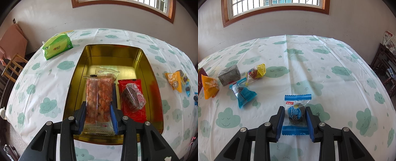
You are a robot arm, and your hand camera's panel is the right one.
- What is the distance between the camera and the grey block located at (x=229, y=75)?
(A) 146 millimeters
(B) 87 millimeters
- A
- Depth of the spot at pixel (x=332, y=44) from the viewer?
(A) 382 millimeters
(B) 721 millimeters
- A
- How far is it from the grey block located at (x=229, y=75) over to the spot at pixel (x=287, y=72)?
(A) 146 millimeters
(B) 82 millimeters
- A
- What's the camera depth reading for the spot at pixel (x=249, y=38)?
(A) 928 millimeters
(B) 3321 millimeters
(C) 6281 millimeters
(D) 1756 millimeters
- A
